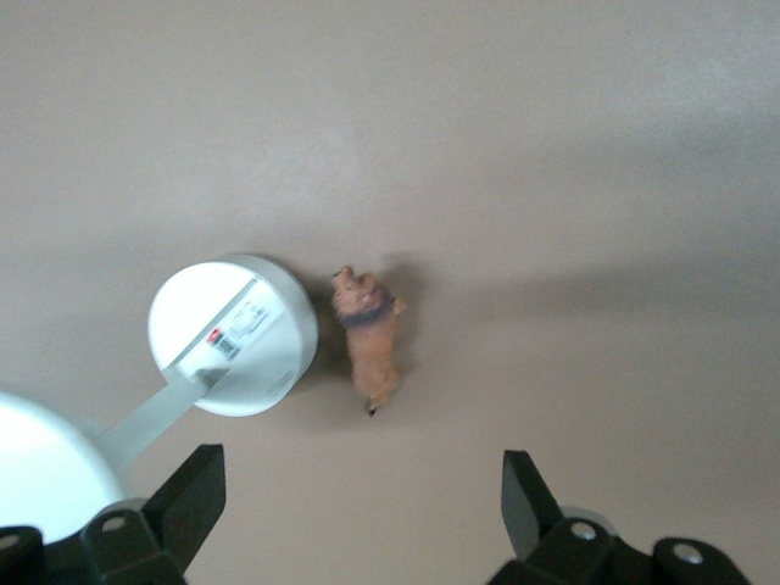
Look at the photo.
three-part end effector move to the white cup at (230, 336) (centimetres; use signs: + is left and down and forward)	(11.0, -1.7, 18.6)
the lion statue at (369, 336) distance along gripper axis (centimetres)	13.0
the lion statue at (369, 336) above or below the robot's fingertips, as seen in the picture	above
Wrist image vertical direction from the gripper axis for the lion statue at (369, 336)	up
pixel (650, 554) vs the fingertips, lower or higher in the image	lower
